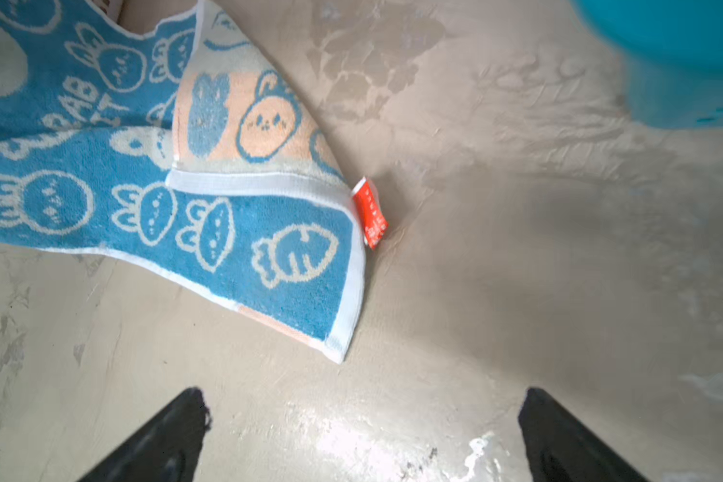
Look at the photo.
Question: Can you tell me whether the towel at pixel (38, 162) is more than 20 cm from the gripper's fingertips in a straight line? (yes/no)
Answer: yes

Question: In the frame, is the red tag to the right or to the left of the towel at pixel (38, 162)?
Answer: right

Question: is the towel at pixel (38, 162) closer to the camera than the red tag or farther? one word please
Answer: farther

